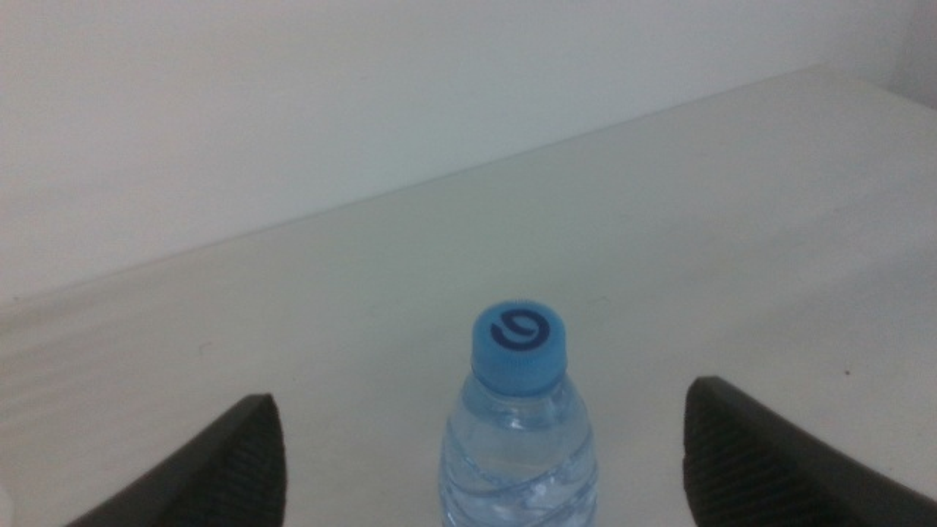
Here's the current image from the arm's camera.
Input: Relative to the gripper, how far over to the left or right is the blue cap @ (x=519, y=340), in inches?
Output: Roughly 0.4 in to the right for the blue cap @ (x=519, y=340).
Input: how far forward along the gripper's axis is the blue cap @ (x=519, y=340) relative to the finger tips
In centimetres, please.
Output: That'd be 8.7 cm.
